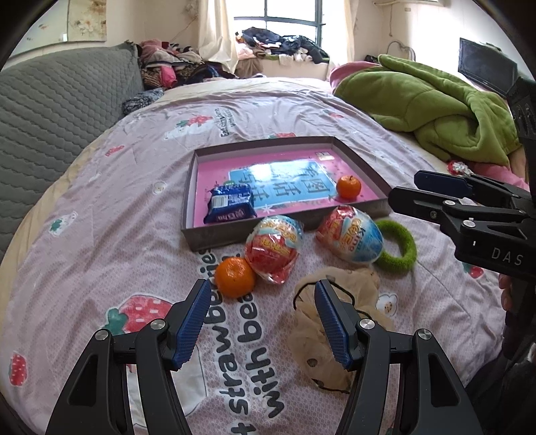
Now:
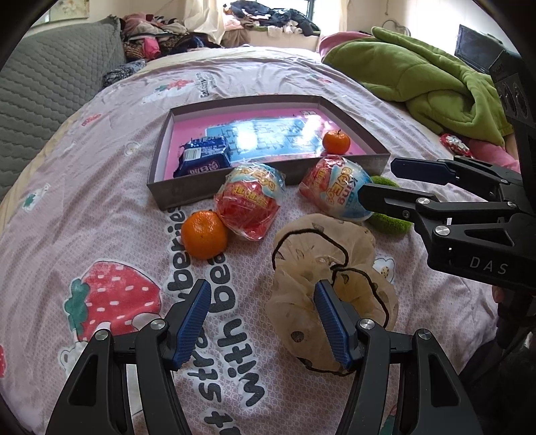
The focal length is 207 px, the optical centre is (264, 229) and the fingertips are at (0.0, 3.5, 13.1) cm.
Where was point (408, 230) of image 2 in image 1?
[411, 267]
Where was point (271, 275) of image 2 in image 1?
[292, 312]
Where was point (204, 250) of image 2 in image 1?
[235, 291]
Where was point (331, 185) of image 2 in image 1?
[342, 235]
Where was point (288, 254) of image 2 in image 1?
[306, 297]
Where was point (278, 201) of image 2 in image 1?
[298, 249]
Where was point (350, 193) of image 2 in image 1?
[359, 242]
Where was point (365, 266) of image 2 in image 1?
[368, 307]
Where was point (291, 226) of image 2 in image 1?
[309, 278]
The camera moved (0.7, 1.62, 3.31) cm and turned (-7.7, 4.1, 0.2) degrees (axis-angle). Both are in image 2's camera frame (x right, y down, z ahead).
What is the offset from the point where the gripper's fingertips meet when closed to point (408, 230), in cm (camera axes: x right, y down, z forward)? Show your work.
Same point in image 1: (411, 267)
Lens distortion: too large to triangulate
Estimated depth: about 19.1 cm
Right of the camera: about 16.0 cm
Down from the camera: about 0.0 cm
From the fingertips = (right, down, depth) - fingertips = (16.0, 0.0, 19.1) - (0.0, 3.5, 13.1) = (16.0, -3.5, 6.0) cm
Would the fingertips close on that exact spot? no
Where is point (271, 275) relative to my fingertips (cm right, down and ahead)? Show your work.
Same point in image 1: (292, 312)
Lens distortion: small
With the camera's turn undone = (292, 312) rotated by (7.7, -4.1, -0.2) degrees = (276, 281)
Disparity in y = 281 - 275 = 6 px, too small to triangulate
Estimated depth: about 16.2 cm
Right of the camera = (x - centre x) * depth / focal length = (271 - 264) * 16.2 / 207 = 0.5 cm
Down from the camera = (y - centre y) * depth / focal length = (275 - 229) * 16.2 / 207 = 3.6 cm
From the fingertips = (right, down, depth) - fingertips = (0.5, 3.6, 16.2) - (0.0, 3.5, 13.1) = (0.5, 0.1, 3.1) cm
Would the fingertips close on that exact spot? no
